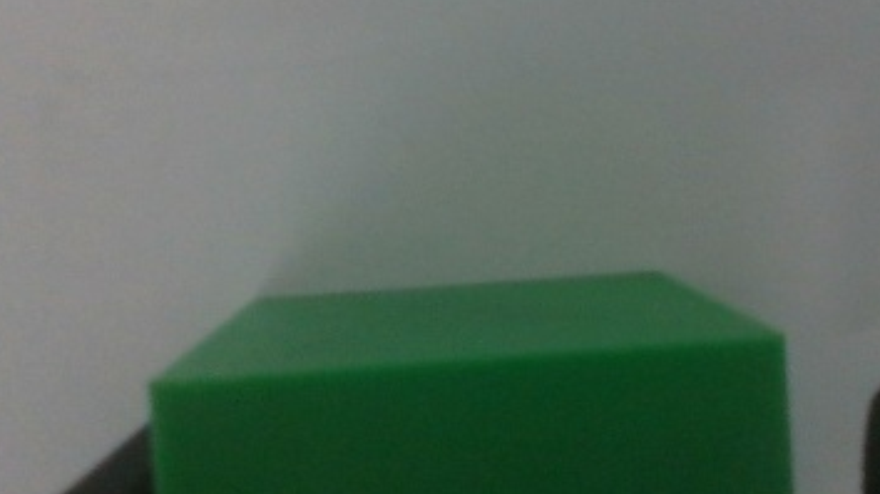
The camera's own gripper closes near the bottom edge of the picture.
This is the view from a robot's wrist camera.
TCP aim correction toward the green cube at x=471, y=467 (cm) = left: 0.8 and up: 1.7
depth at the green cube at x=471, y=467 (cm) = 9.3
